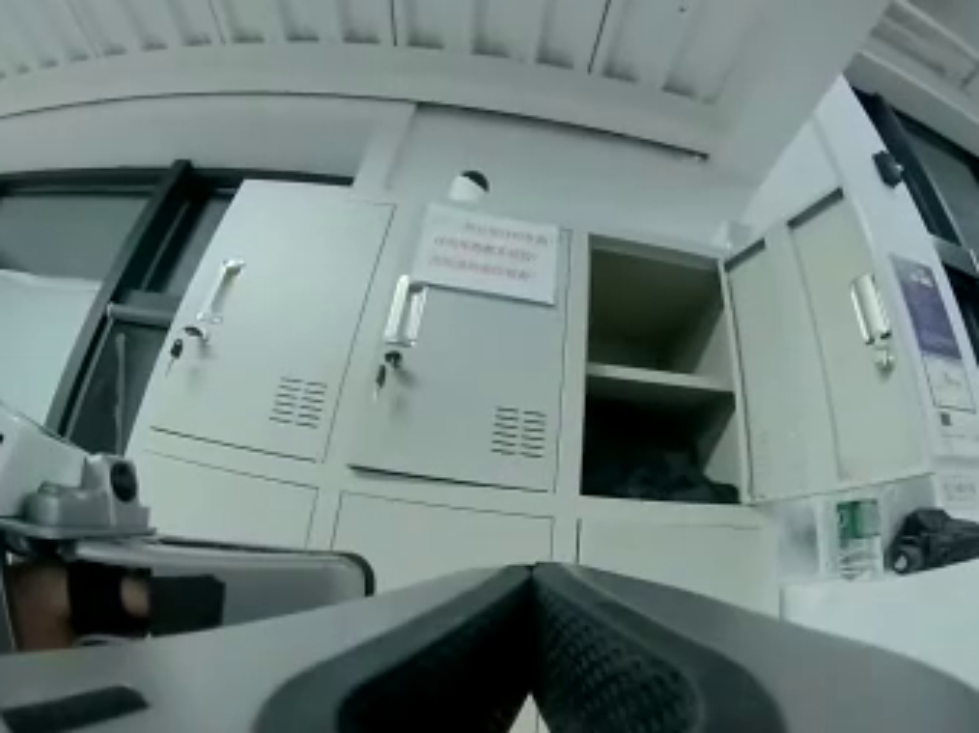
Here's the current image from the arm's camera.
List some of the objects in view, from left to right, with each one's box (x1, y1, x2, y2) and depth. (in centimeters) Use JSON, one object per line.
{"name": "white metal cabinet", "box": [136, 452, 316, 548], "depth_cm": 44.6}
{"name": "white metal cabinet", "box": [139, 183, 391, 461], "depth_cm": 57.0}
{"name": "white metal cabinet", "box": [348, 232, 568, 493], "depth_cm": 56.6}
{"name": "white paper sign", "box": [411, 206, 559, 304], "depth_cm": 64.7}
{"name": "white metal cabinet", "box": [579, 516, 779, 614], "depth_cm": 52.9}
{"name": "white metal cabinet", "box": [724, 232, 831, 498], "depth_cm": 55.6}
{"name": "white metal cabinet", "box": [791, 191, 930, 484], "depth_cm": 44.4}

